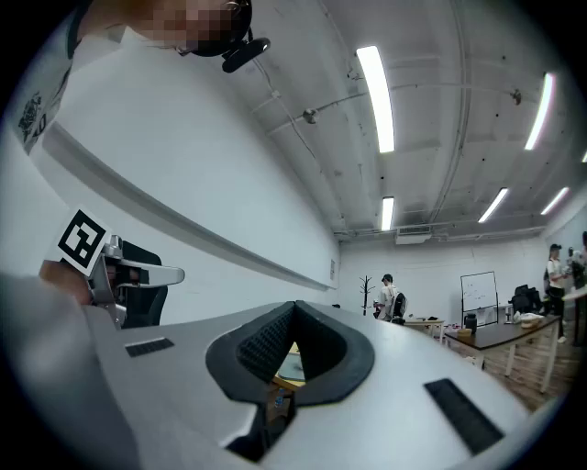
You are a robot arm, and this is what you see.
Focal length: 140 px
Query: Depth to the spot at (313, 240), please. Use m. Tell me briefly.
Result: Close to 2.80 m.
Query: What's the distance to the spot at (261, 140) from the camera position? Use m. Tell me briefly.
Result: Close to 1.69 m.
Query: the depth at the spot at (335, 229)? Use m. Tell me briefly.
Result: Approximately 4.00 m.
Query: Find the real distance, not the image one, between the spot at (261, 140) and the spot at (313, 240). Use m. Tell me briefly.
Result: Best guess: 1.98 m.
Query: What is the distance between the spot at (335, 229) and the spot at (279, 140), measured point to point? Use m. Answer in a sentence.
Result: It's about 2.84 m.
Query: Which is further into the scene, the spot at (220, 207) or the spot at (279, 140)? Answer in a sentence.
Result: That would be the spot at (279, 140).
